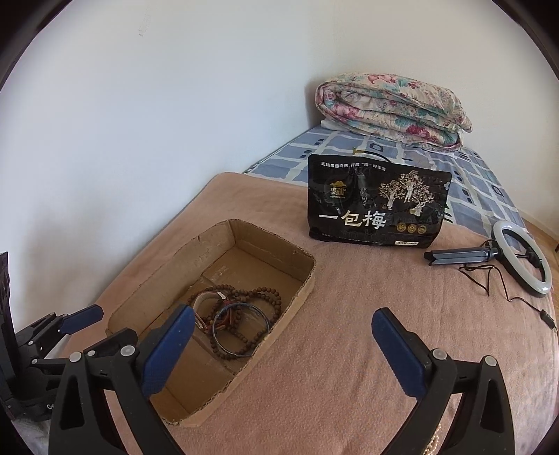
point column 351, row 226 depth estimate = 343mm
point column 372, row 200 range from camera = 317mm
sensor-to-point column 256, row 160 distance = 711mm
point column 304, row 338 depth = 244mm
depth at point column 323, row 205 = 335mm
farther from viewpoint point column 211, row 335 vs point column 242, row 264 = point column 242, row 264
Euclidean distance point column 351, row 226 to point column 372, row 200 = 56mm
